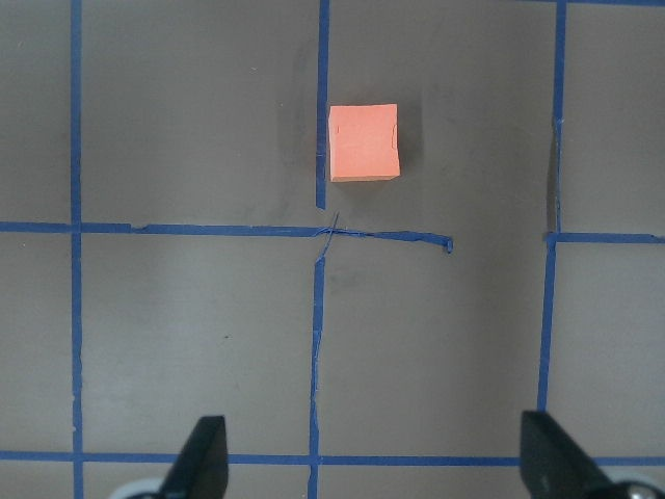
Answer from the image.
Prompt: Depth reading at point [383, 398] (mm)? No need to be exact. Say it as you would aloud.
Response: Five hundred one millimetres

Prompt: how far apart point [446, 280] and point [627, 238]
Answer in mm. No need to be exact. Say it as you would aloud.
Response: One hundred ninety-one millimetres

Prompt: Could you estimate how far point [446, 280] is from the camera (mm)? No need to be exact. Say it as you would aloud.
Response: Four hundred ninety-three millimetres

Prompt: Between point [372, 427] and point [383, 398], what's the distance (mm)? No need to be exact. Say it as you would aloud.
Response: Thirty-three millimetres

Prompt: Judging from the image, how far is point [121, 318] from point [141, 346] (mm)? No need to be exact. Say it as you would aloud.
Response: Thirty-five millimetres

